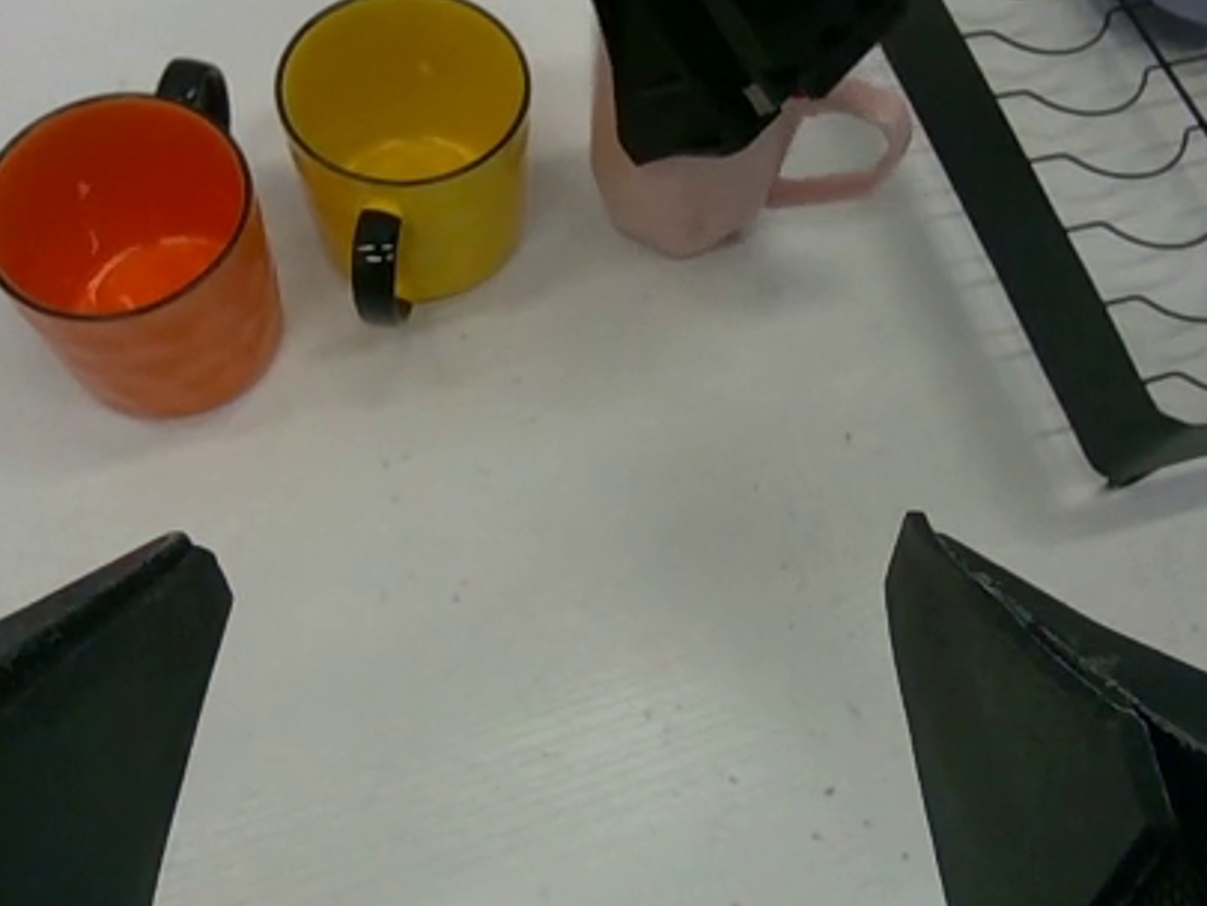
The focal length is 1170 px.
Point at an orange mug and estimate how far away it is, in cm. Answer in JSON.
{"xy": [129, 254], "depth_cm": 44.1}
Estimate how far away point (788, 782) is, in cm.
39.4
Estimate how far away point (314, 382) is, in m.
0.443
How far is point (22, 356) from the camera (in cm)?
43.9
